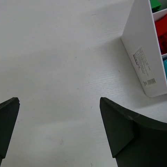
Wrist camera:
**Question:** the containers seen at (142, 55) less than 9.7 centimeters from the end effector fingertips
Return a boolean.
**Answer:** False

